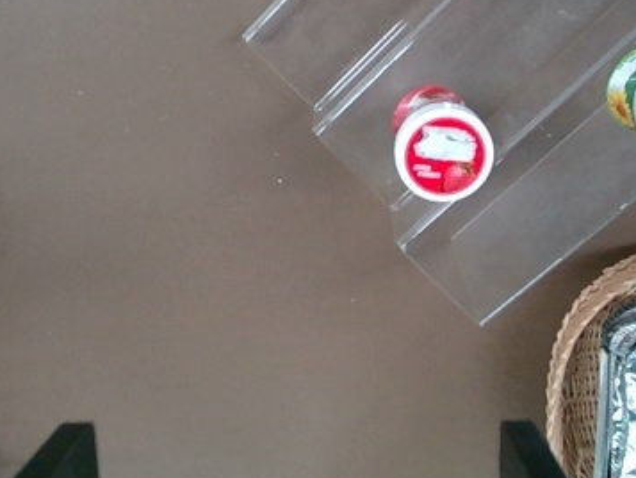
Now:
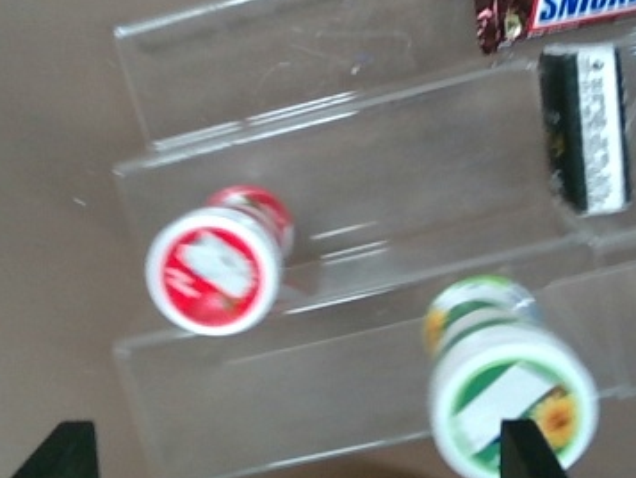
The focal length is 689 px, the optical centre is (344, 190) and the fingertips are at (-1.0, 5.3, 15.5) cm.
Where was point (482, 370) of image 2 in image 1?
out of view
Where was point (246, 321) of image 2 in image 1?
[485, 172]
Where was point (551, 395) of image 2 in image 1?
out of view
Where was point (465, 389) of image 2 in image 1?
out of view
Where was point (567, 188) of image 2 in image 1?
out of view
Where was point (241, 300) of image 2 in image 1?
[473, 161]
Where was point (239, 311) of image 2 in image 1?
[476, 168]
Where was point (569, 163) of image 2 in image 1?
out of view
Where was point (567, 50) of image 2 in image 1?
out of view
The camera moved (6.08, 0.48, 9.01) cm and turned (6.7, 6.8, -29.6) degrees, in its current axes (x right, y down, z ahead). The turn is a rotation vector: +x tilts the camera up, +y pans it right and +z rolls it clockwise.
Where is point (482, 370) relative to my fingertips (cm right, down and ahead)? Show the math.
Match in image 1: out of view, so can't triangulate
Depth ≈ 23.6 cm
Right of the camera = (x − centre x) × depth ÷ focal length = (482 − 344) × 23.6 ÷ 689 = 4.7 cm
Down from the camera = (y − centre y) × depth ÷ focal length = (370 − 190) × 23.6 ÷ 689 = 6.2 cm
From the fingertips = (right, down, depth) − fingertips = (4.7, 6.2, 23.6) − (-1.0, 5.3, 15.5) = (5.7, 0.9, 8.1) cm
If I closed now, would that point be between the fingertips? no
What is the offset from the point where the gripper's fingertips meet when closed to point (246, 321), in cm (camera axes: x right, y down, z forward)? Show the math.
Match in image 1: (485, 172)
Lens distortion: small
Corrected for the turn = (485, 172) rotated by (-6.7, -6.8, 29.6) degrees = (376, 300)
Parallax in x = 376 − 246 = 130 px
Pixels from centre = 376 − 344 = 32 px
Depth = (focal length × move right − pixels from centre × move ahead) ÷ parallax = (689 × 6.08 − 32 × 9.01) ÷ 130 = (4189.12 − 288.32) ÷ 130 = 3900.8 ÷ 130 = 30.0 cm
Right of the camera = (x − centre x) × depth ÷ focal length = (246 − 344) × 30.0 ÷ 689 = -4.3 cm
Down from the camera = (y − centre y) × depth ÷ focal length = (321 − 190) × 30.0 ÷ 689 = 5.7 cm
From the fingertips = (right, down, depth) − fingertips = (-4.3, 5.7, 30.0) − (-1.0, 5.3, 15.5) = (-3.3, 0.4, 14.5) cm
If I closed now, would that point be between the fingertips? no
